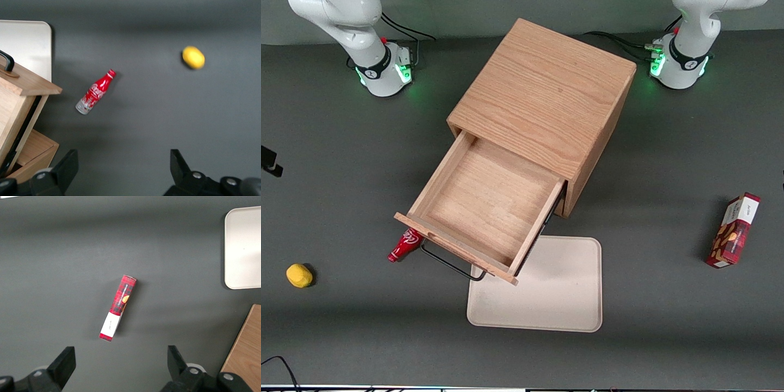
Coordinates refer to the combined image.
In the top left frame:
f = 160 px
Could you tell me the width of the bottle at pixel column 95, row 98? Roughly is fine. around 5 cm
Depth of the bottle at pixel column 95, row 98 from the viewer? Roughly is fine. around 56 cm
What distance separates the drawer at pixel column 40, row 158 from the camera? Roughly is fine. around 53 cm
